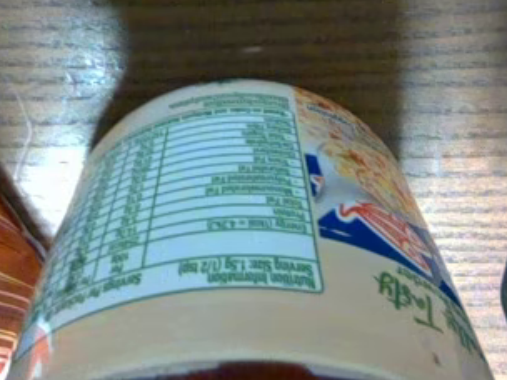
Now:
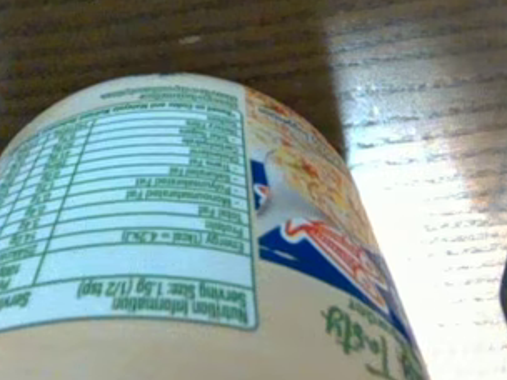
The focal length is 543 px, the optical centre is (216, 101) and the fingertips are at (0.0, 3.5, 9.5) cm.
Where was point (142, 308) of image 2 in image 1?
[231, 280]
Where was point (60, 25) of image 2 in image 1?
[142, 25]
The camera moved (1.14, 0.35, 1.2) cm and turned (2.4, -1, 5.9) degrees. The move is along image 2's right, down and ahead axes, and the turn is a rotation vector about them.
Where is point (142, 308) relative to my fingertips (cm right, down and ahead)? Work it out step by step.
Same point in image 1: (231, 280)
Lens distortion: small
Without the rotation = (231, 280) rotated by (-2.4, 1, -5.9) degrees = (261, 303)
Shift in x = 261 - 142 = 119 px
Pixels from centre = 261 - 216 = 45 px
Depth = (focal length * move right - pixels from centre * move ahead) / shift = (543 * 1.14 - 45 * 1.2) / 119 = (619.02 - 54) / 119 = 565.02 / 119 = 4.7 cm
Right of the camera = (x - centre x) * depth / focal length = (142 - 216) * 4.7 / 543 = -0.6 cm
Down from the camera = (y - centre y) * depth / focal length = (308 - 101) * 4.7 / 543 = 1.8 cm
From the fingertips = (right, down, depth) - fingertips = (-0.6, 1.8, 4.7) - (0.0, 3.5, 9.5) = (-0.6, -1.7, -4.8) cm
Between the fingers? no
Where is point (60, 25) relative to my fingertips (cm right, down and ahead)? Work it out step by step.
Same point in image 1: (142, 25)
Lens distortion: small
Without the rotation = (142, 25) rotated by (-2.4, 1, -5.9) degrees = (146, 56)
Shift in x = 146 - 60 = 86 px
Pixels from centre = 146 - 216 = -70 px
Depth = (focal length * move right - pixels from centre * move ahead) / shift = (543 * 1.14 - (-70) * 1.2) / 86 = (619.02 - (-84)) / 86 = 703.02 / 86 = 8.2 cm
Right of the camera = (x - centre x) * depth / focal length = (60 - 216) * 8.2 / 543 = -2.4 cm
Down from the camera = (y - centre y) * depth / focal length = (25 - 101) * 8.2 / 543 = -1.1 cm
From the fingertips = (right, down, depth) - fingertips = (-2.4, -1.1, 8.2) - (0.0, 3.5, 9.5) = (-2.4, -4.6, -1.3) cm
Between the fingers? no
